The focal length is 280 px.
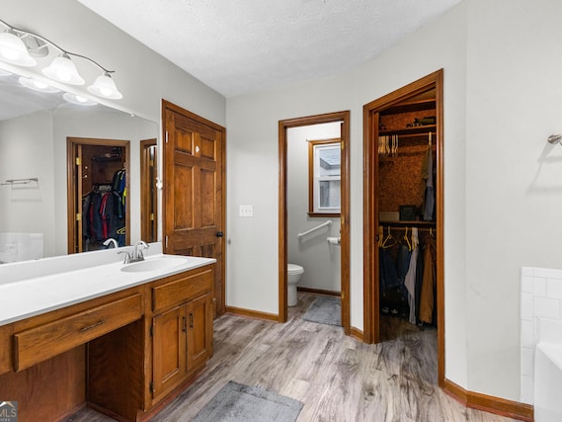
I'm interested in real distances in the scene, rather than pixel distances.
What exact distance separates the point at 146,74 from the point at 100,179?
0.90 m

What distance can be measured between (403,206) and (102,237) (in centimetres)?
283

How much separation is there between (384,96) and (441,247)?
4.08ft

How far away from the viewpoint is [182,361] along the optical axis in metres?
1.73

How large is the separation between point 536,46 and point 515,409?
2013 mm

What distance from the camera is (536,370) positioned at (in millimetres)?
1553

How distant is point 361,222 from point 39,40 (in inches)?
98.6

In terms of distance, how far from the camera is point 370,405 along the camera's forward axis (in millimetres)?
1711

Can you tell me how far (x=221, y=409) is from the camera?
1.63 meters

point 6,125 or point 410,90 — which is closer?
point 6,125

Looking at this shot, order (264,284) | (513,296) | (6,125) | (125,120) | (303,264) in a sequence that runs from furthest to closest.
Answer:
(303,264) > (264,284) > (125,120) > (513,296) > (6,125)

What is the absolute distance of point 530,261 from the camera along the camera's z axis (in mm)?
1600

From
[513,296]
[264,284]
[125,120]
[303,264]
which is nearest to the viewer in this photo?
[513,296]

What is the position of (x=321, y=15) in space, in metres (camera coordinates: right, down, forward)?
(0.26, -1.27, 1.82)

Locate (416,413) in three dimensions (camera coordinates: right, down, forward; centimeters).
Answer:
(78, 118, 165)

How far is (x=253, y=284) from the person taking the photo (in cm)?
302

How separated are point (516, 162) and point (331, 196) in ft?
7.85

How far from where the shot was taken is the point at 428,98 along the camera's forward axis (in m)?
2.79

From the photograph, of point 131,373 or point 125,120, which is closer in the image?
point 131,373

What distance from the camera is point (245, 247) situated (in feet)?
10.0

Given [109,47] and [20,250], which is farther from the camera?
[109,47]

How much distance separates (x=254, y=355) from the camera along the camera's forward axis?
2.26 m

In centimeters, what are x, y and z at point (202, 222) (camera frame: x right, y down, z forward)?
(-79, 12, 274)
